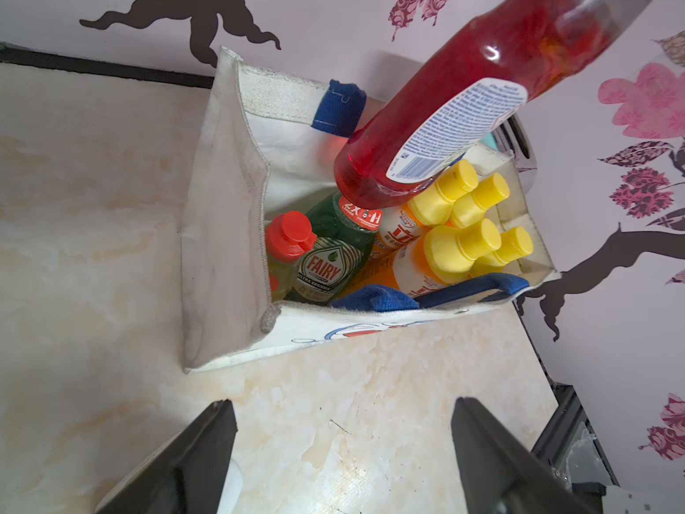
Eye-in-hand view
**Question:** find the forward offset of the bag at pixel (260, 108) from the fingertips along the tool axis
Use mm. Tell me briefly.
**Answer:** 142mm from the fingertips.

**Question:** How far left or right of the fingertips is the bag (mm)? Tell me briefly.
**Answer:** Around 51mm to the left.

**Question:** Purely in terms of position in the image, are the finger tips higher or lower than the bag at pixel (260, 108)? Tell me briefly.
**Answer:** The finger tips are lower in the image.

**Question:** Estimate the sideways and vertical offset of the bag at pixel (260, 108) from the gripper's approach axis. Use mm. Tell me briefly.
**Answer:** It's 51mm to the left and 79mm up.

